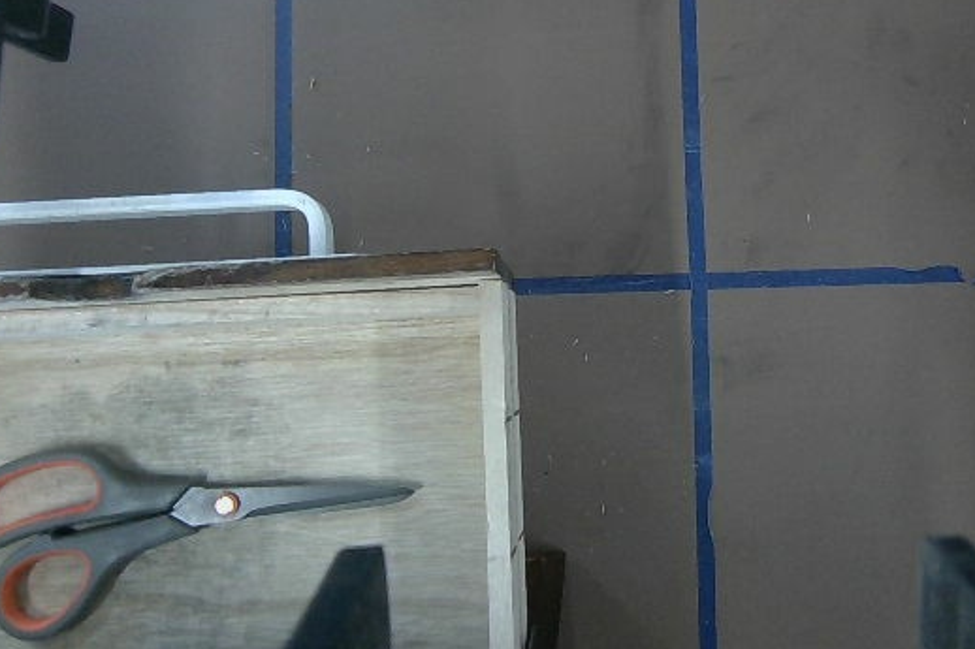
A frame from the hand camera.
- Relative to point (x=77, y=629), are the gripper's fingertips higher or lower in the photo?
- Higher.
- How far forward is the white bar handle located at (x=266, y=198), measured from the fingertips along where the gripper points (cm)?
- Approx. 21.5 centimeters.
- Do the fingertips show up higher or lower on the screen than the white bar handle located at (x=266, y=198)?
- Lower.
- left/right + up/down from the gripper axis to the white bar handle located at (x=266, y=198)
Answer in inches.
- Left by 5.8 inches, then up by 2.2 inches.
